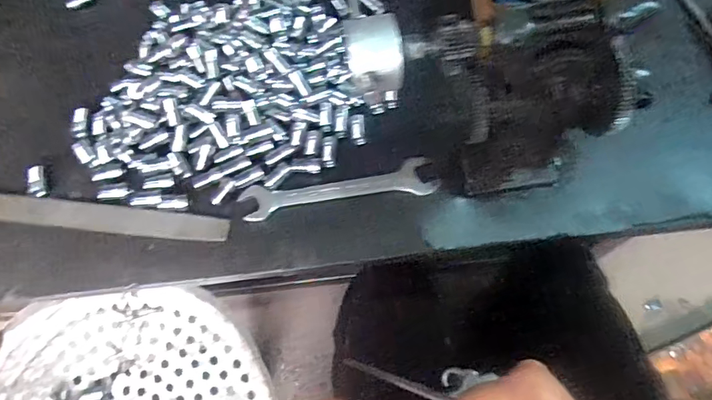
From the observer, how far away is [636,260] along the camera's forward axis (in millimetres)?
1066

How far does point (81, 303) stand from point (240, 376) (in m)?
0.228

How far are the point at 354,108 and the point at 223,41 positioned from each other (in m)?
0.141

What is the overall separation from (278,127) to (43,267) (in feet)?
0.833

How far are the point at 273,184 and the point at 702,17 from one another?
1.541 feet

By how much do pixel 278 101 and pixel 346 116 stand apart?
6.7cm

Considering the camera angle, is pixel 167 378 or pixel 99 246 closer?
pixel 99 246

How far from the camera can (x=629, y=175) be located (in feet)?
1.443

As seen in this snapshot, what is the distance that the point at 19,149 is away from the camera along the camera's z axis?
44.9cm

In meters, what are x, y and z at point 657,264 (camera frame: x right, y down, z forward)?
(0.650, 0.139, 1.042)

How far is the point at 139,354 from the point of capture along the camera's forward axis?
1.892 ft

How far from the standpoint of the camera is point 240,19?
0.444 m

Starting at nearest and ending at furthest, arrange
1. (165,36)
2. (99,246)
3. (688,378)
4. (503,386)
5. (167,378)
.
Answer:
(503,386) < (99,246) < (165,36) < (167,378) < (688,378)

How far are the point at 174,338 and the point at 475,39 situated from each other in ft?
1.624

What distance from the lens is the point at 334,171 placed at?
1.432 ft

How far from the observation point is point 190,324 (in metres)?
0.579

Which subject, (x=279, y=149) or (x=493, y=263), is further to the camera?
(x=493, y=263)

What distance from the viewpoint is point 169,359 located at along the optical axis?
0.575m

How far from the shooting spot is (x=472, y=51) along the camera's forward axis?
0.967ft

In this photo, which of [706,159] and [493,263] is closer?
[706,159]

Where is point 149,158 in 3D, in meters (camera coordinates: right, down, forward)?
(-0.196, -0.039, 0.435)

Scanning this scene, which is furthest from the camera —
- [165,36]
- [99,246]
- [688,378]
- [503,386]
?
[688,378]

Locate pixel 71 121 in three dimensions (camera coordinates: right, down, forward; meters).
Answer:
(-0.290, -0.080, 0.465)
